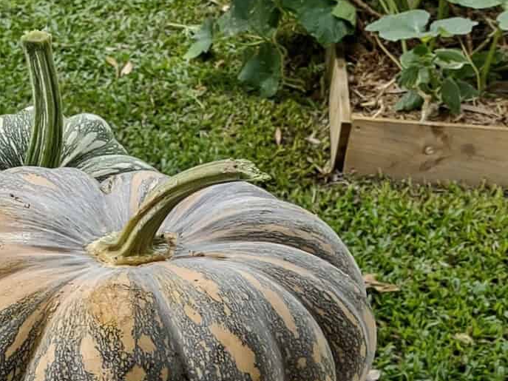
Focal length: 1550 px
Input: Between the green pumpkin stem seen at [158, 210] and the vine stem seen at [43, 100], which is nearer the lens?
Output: green pumpkin stem
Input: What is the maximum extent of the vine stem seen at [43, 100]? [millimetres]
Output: 110
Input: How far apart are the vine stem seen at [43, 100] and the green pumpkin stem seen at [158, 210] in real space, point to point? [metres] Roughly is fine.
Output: 0.28
